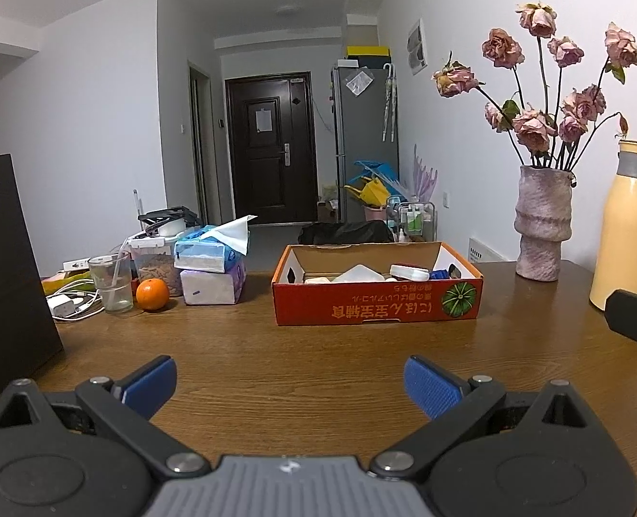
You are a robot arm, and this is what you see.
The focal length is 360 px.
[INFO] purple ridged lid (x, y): Not visible
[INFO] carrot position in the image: No carrot visible
[INFO] the box at (377, 303) camera depth: 53.1cm
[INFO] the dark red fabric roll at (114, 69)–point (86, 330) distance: Dark red fabric roll not found
